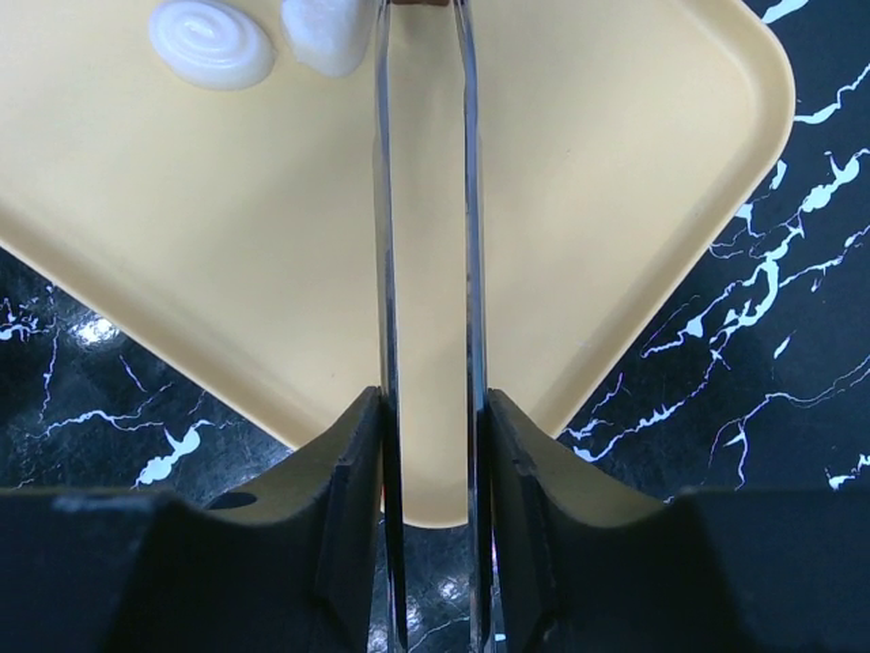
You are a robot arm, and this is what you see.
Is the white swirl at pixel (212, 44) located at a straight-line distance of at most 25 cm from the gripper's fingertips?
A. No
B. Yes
B
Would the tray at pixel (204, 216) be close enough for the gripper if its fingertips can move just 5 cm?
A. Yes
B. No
B
